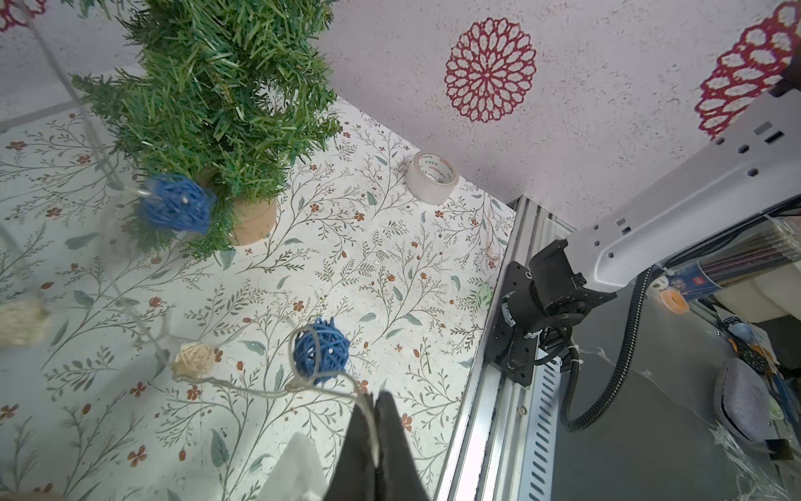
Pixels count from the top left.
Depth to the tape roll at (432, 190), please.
525 millimeters

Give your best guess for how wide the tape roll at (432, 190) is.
92 millimeters

